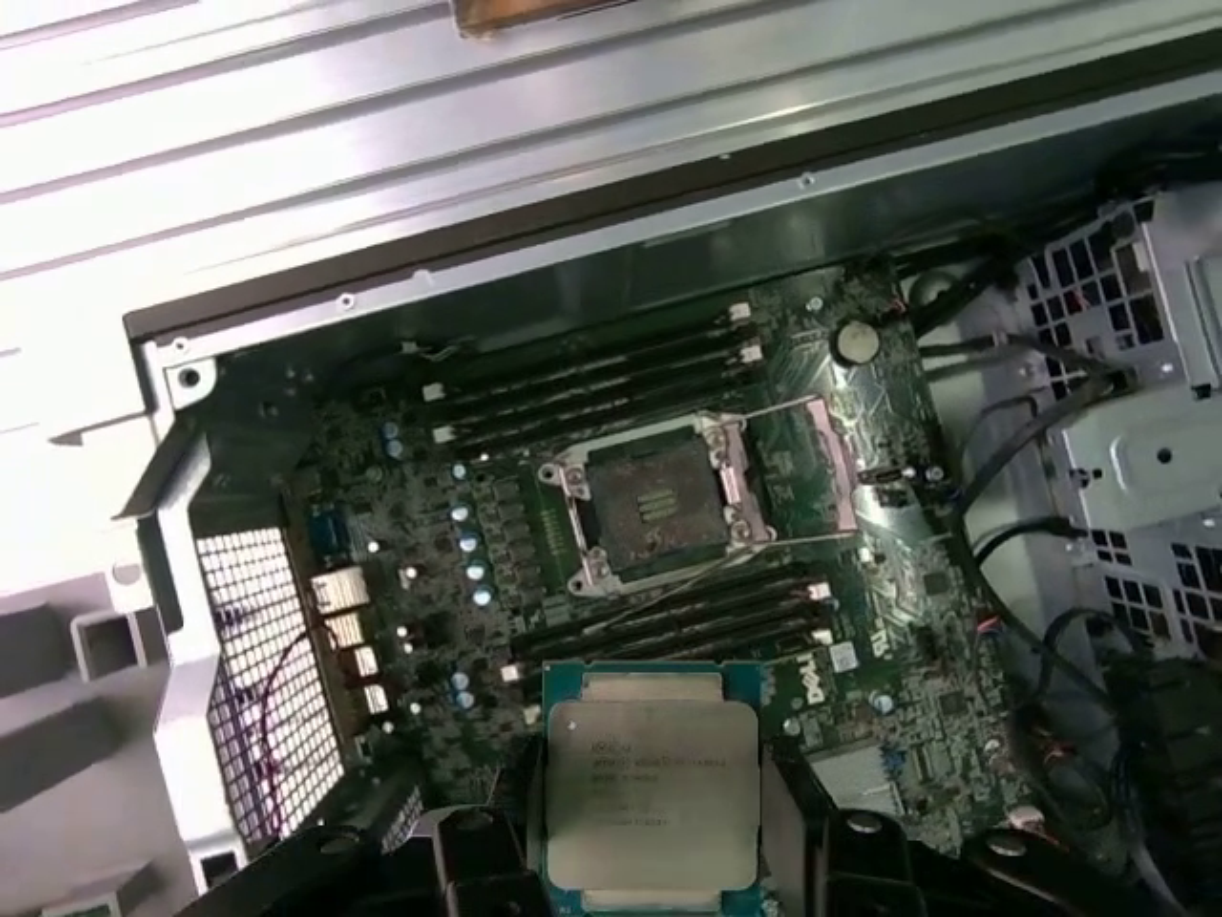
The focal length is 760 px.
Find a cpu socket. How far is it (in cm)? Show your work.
Location: (659, 497)
Endpoints: (574, 527), (747, 480)
Apparent size = sqrt((747 - 574)**2 + (527 - 480)**2) = 179 px
Real size ~ 8.6 cm
Depth = focal length * real size / apparent size = 760 * 8.6 / 179 = 36.5 cm
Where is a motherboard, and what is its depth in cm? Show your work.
Location: (701, 478)
Endpoints: (374, 652), (946, 549)
Apparent size = sqrt((946 - 374)**2 + (652 - 549)**2) = 581 px
Real size ~ 28.2 cm
Depth = focal length * real size / apparent size = 760 * 28.2 / 581 = 36.9 cm
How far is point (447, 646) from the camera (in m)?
0.366
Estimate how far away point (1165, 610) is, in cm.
33.5
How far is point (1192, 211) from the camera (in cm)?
28.9
